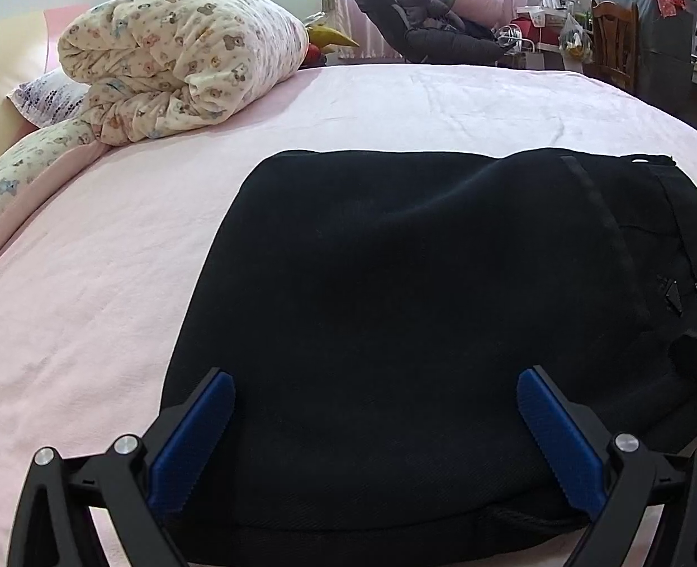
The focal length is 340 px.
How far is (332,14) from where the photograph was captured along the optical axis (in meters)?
1.732

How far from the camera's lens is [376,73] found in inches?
32.53

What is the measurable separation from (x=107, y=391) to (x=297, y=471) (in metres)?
0.142

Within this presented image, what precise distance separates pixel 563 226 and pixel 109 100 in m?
0.811

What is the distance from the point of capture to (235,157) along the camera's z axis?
414 millimetres

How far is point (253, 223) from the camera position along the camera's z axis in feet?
0.534

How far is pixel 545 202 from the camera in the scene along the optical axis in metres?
0.155

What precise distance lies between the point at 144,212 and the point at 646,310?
1.416 feet

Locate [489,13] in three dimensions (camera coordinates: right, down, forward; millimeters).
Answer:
(658, -1323, 1185)

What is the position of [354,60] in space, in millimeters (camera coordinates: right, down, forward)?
(8, -1400, 1842)

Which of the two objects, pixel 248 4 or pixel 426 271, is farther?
pixel 248 4

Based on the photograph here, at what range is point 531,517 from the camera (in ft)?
0.243

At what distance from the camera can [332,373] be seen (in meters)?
0.116

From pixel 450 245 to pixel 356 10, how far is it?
92.25 inches

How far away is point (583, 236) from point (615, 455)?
4.75 inches

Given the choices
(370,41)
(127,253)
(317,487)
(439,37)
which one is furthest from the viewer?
(370,41)

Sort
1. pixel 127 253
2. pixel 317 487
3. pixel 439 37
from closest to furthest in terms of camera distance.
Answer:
pixel 317 487 < pixel 127 253 < pixel 439 37

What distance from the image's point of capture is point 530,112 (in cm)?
50.3

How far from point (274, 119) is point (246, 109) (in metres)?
0.132

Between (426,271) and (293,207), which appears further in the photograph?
(293,207)

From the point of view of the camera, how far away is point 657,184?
14.8 cm

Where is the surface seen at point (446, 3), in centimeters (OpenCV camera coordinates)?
(42.3, -130.0, 114.8)

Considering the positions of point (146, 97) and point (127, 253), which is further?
point (146, 97)
